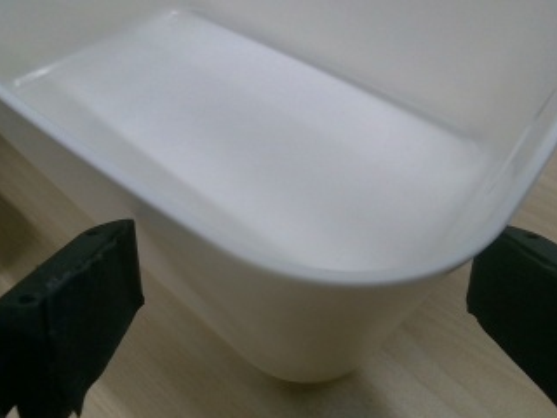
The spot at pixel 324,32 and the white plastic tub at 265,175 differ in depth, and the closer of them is the white plastic tub at 265,175.
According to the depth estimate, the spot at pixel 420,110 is 0.23 m from the camera.
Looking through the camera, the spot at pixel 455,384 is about 0.14 m away.
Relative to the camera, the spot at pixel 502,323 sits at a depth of 0.08 m.
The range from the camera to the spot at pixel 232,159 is 0.20 m.
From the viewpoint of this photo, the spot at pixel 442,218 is 0.19 m away.
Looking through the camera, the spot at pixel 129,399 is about 0.13 m away.
